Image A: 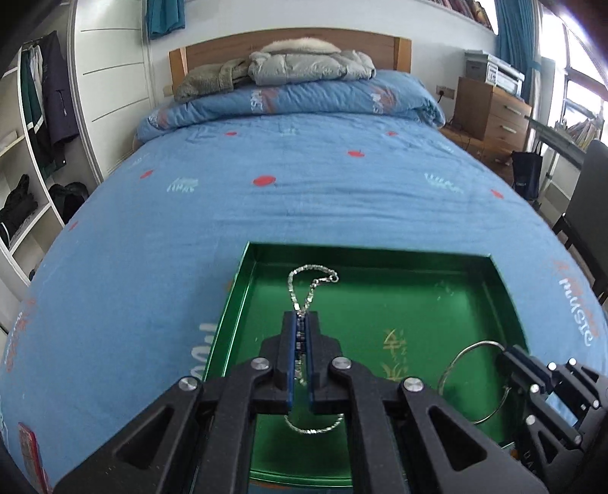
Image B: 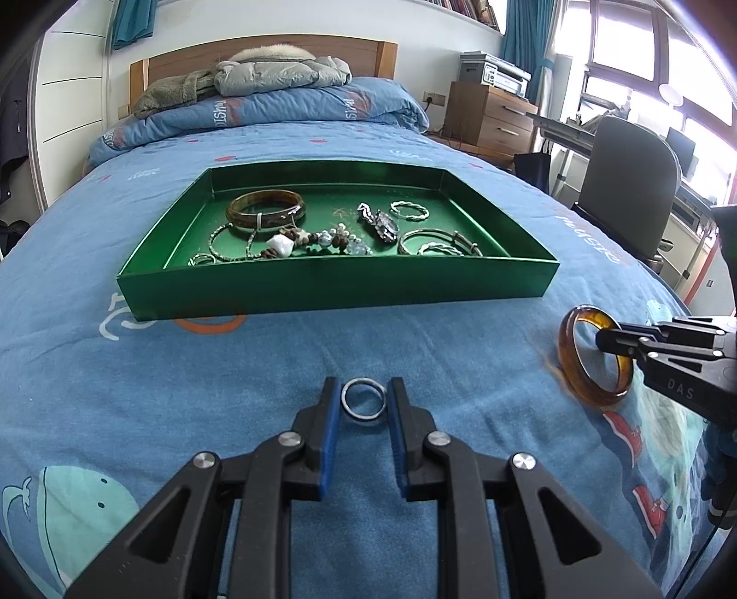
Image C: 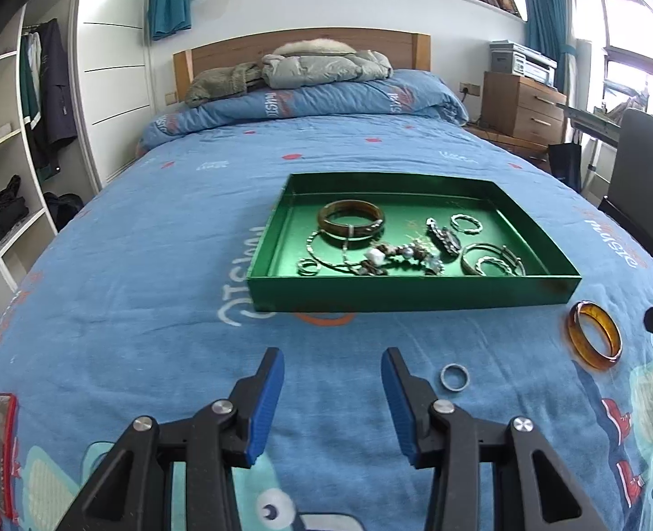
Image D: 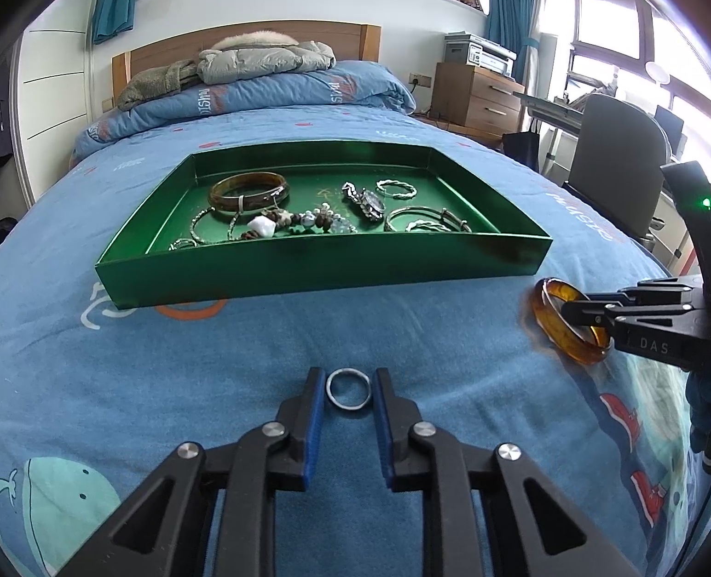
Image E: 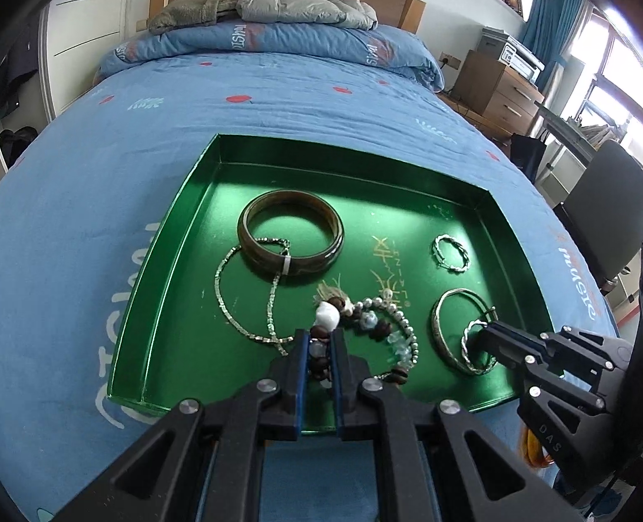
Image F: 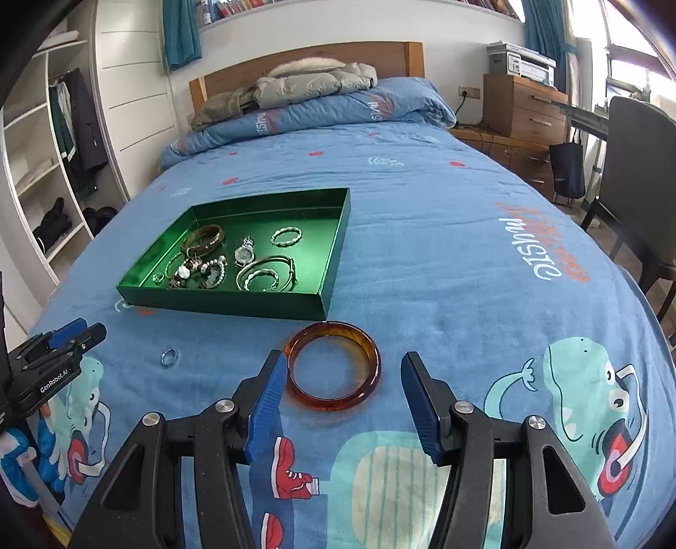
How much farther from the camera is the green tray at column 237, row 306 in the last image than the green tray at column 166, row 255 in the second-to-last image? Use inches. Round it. 4 inches.
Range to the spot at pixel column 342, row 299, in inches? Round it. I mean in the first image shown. 9 inches.
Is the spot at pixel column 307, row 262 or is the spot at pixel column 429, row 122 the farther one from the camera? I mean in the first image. The spot at pixel column 429, row 122.
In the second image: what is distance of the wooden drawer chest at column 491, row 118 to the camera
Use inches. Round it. 50 inches.
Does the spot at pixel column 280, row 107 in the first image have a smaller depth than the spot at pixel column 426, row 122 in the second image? Yes.
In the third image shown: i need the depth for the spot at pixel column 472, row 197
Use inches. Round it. 14 inches.
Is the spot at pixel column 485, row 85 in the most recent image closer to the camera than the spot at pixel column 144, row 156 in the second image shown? No.
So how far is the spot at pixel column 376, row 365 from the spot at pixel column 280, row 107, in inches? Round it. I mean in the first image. 40 inches.
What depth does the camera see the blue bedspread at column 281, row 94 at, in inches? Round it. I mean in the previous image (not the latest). 15 inches.
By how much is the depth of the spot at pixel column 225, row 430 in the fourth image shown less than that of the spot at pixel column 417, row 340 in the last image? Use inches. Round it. 4 inches.
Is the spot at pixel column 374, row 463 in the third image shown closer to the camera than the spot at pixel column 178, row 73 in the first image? Yes.
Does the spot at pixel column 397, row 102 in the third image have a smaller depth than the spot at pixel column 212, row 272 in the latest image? No.
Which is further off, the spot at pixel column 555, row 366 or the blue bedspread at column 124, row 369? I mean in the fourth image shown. The spot at pixel column 555, row 366.
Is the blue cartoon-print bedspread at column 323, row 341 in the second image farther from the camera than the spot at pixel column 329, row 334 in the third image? No.
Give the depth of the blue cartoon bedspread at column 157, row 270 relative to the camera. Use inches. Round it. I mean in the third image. 10 inches.
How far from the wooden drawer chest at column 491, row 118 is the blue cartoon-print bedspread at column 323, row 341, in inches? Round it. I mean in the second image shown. 71 inches.
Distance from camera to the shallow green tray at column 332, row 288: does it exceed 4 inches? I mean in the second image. Yes.
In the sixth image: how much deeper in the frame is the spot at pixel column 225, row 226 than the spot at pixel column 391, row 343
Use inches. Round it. 7 inches.
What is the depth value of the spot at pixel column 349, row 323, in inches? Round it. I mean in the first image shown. 8 inches.
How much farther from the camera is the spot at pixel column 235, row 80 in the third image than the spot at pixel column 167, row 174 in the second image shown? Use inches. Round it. 24 inches.
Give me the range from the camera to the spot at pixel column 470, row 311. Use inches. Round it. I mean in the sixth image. 9 inches.
